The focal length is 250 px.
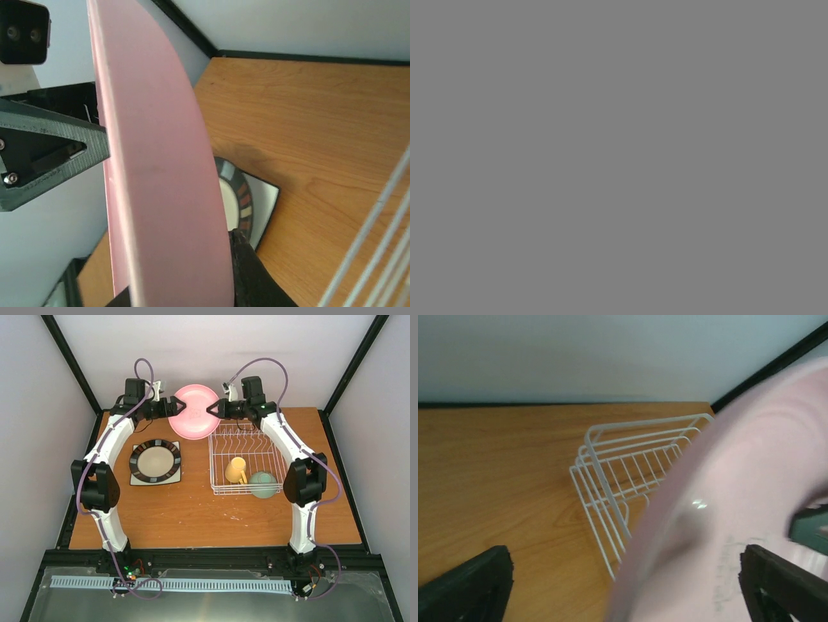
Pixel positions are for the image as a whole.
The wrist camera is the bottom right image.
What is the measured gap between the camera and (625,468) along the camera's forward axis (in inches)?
18.59

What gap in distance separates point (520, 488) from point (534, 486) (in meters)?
0.020

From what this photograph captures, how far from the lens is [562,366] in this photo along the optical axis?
374mm

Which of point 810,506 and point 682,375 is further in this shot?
point 682,375

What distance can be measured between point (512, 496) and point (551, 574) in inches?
4.58

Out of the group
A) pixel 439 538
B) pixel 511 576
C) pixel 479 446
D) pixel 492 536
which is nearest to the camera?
pixel 511 576

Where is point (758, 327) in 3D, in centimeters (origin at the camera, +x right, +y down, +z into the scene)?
(26.3, -27.2, 47.5)

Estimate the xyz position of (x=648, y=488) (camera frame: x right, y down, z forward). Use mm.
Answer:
(54, 36, 486)

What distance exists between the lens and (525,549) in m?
0.319

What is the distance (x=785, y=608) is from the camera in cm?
7.0

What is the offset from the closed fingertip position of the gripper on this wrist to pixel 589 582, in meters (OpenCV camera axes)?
(-0.044, 0.123, 0.253)

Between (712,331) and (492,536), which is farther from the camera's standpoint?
(712,331)

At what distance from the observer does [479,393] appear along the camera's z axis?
14.31 inches

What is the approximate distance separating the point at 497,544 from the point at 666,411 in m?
0.478

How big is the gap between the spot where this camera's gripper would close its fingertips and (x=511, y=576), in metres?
0.044

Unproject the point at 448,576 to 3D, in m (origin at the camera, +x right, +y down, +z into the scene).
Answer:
(-0.046, 0.029, 0.067)

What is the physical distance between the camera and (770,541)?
0.142 m

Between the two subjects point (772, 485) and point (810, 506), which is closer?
point (772, 485)

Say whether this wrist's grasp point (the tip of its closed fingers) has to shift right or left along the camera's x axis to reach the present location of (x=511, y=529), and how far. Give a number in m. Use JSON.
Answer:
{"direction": "left", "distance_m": 0.142}

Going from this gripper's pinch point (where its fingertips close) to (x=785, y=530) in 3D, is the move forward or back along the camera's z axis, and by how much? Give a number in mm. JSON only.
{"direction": "forward", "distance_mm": 55}

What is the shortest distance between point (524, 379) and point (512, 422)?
0.222 feet

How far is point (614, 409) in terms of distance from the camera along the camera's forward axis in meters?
0.522

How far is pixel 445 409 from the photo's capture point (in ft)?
1.100

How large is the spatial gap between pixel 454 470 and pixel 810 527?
14.27 inches

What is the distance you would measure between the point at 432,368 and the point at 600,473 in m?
0.235

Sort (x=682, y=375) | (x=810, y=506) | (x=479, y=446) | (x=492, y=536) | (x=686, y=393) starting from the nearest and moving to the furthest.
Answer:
(x=810, y=506) < (x=492, y=536) < (x=479, y=446) < (x=682, y=375) < (x=686, y=393)

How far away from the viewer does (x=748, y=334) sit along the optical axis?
0.487m
